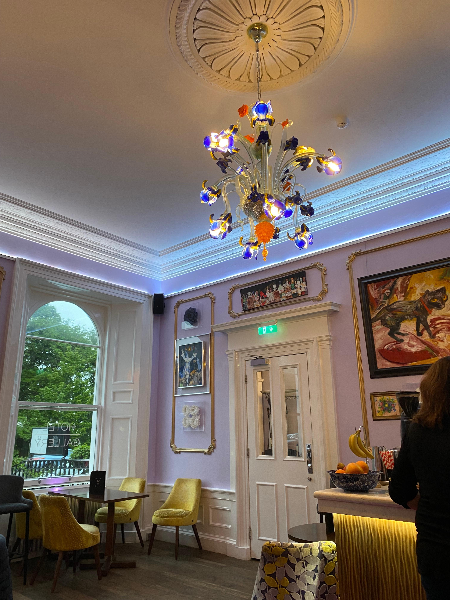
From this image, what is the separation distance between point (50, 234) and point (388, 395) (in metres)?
4.35

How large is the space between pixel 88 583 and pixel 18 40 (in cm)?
463

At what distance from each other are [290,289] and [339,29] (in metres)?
2.92

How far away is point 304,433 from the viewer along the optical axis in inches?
191

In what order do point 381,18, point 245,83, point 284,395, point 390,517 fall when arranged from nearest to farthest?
1. point 390,517
2. point 381,18
3. point 245,83
4. point 284,395

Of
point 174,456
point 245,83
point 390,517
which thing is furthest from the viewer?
point 174,456

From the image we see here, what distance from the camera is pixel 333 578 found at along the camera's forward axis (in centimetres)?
200

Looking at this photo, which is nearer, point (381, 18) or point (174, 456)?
point (381, 18)

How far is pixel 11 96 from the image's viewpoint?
3.47 m

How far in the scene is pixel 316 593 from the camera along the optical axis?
198 centimetres

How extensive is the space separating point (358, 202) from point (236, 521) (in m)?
3.89

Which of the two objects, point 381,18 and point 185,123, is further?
point 185,123

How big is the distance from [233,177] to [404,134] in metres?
1.85

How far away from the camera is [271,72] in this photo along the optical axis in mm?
3234

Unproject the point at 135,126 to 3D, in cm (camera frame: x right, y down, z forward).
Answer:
(-76, -148, 382)

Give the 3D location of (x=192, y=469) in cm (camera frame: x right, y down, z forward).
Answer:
(-44, 224, 591)

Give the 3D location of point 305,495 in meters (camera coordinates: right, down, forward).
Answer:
(0.85, 2.05, 4.68)

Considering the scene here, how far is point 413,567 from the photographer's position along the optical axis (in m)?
1.88

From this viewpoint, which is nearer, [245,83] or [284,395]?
[245,83]

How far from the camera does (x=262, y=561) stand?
210cm

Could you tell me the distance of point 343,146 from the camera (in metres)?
4.17

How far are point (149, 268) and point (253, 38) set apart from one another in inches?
172

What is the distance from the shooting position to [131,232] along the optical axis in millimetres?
5910
